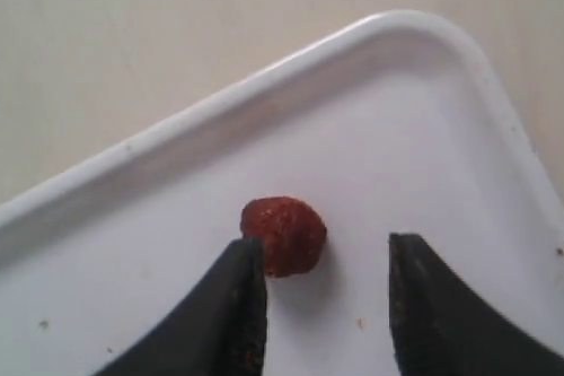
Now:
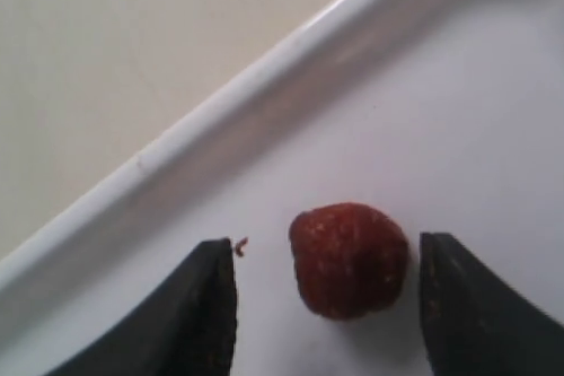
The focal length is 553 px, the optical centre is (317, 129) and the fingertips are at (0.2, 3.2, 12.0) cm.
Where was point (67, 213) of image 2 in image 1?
[62, 177]
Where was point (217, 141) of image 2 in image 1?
[194, 138]
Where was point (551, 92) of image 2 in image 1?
[434, 140]
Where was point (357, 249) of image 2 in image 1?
[294, 230]
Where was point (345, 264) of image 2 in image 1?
[284, 239]
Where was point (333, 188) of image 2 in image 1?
[275, 183]
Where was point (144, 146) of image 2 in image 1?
[133, 134]
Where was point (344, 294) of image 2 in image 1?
[281, 259]
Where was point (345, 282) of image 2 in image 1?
[283, 252]
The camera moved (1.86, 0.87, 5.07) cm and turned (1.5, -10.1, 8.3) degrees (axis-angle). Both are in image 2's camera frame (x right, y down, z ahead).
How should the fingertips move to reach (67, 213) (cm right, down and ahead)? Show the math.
Same point in image 1: (62, 177)
Lens distortion: small
Without the rotation = (62, 177) rotated by (-1.5, 10.1, -8.3) degrees = (181, 216)
Shift in x = 181 - 67 = 114 px
Pixels from centre = 181 - 317 = -136 px
Depth = (focal length * move right - pixels from centre * move ahead) / shift = (553 * 1.86 - (-136) * 5.07) / 114 = (1028.58 - (-689.52)) / 114 = 1718.1 / 114 = 15.1 cm
Right of the camera = (x - centre x) * depth / focal length = (67 - 317) * 15.1 / 553 = -6.8 cm
Down from the camera = (y - centre y) * depth / focal length = (213 - 129) * 15.1 / 553 = 2.3 cm
From the fingertips = (right, down, depth) - fingertips = (-6.8, 2.3, 15.1) - (0.2, 3.2, 12.0) = (-7.0, -0.9, 3.1) cm
Is that point where the fingertips would close? no
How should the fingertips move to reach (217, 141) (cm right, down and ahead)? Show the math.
Same point in image 1: (194, 138)
Lens distortion: small
Without the rotation = (194, 138) rotated by (-1.5, 10.1, -8.3) degrees = (297, 162)
Shift in x = 297 - 217 = 80 px
Pixels from centre = 297 - 317 = -20 px
Depth = (focal length * move right - pixels from centre * move ahead) / shift = (553 * 1.86 - (-20) * 5.07) / 80 = (1028.58 - (-101.4)) / 80 = 1129.98 / 80 = 14.1 cm
Right of the camera = (x - centre x) * depth / focal length = (217 - 317) * 14.1 / 553 = -2.5 cm
Down from the camera = (y - centre y) * depth / focal length = (141 - 129) * 14.1 / 553 = 0.3 cm
From the fingertips = (right, down, depth) - fingertips = (-2.5, 0.3, 14.1) - (0.2, 3.2, 12.0) = (-2.7, -2.9, 2.1) cm
Is that point where the fingertips would close? no
